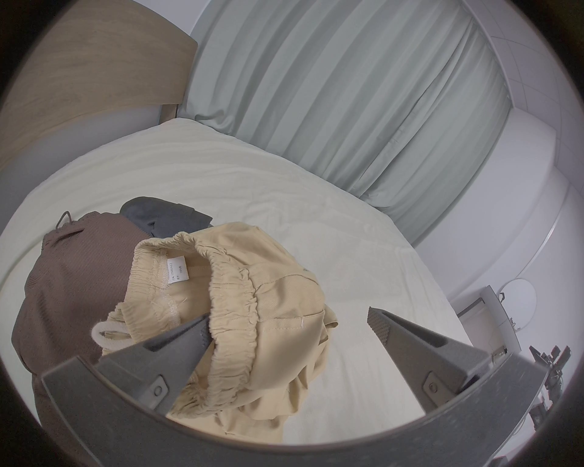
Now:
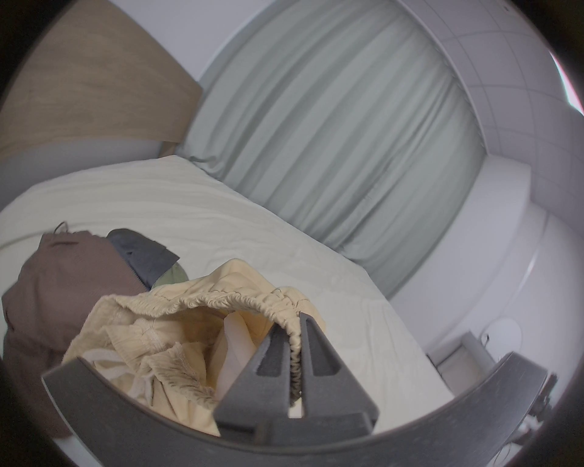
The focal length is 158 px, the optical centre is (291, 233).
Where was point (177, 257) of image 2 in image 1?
[209, 218]
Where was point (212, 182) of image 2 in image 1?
[225, 138]
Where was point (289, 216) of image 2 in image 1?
[311, 165]
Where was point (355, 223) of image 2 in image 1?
[380, 168]
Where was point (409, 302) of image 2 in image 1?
[433, 252]
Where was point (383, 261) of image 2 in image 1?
[408, 209]
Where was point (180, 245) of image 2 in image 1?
[208, 205]
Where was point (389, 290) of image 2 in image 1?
[414, 238]
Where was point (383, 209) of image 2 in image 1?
[409, 154]
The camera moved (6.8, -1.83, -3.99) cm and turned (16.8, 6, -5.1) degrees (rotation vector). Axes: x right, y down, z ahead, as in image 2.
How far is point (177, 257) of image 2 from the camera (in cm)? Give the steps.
In image 1: (209, 218)
Lens distortion: too large to triangulate
Depth ≈ 28.7 cm
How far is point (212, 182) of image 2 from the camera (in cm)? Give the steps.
In image 1: (225, 138)
Lens distortion: too large to triangulate
Depth ≈ 87.6 cm
